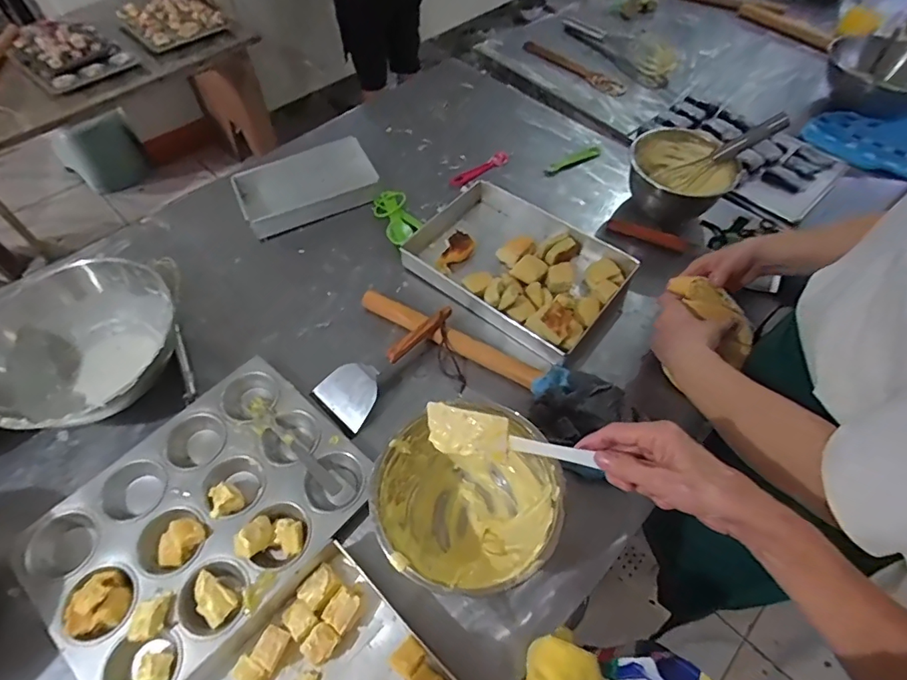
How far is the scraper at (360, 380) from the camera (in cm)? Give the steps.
Edge pixels: (449, 307), (339, 421)
Physical span across the view: about 22.1 cm
Apparent span = sqrt((449 - 339)^2 + (421 - 307)^2) = 158 px
Focal length: about 490 px
Depth = focal length * physical span / apparent span = 490 * 22.1 / 158 = 68.5 cm
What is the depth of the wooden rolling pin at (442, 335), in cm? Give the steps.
Edge pixels: (363, 295), (534, 380)
Physical span across the view: about 27.2 cm
Apparent span = sqrt((534 - 363)^2 + (380 - 295)^2) = 191 px
Depth = focal length * physical span / apparent span = 490 * 27.2 / 191 = 69.8 cm
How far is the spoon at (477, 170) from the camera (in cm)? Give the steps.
Edge pixels: (450, 185), (507, 154)
Physical span across the view: about 12.4 cm
Apparent span = sqrt((507 - 450)^2 + (185 - 154)^2) = 65 px
Depth = focal length * physical span / apparent span = 490 * 12.4 / 65 = 93.5 cm
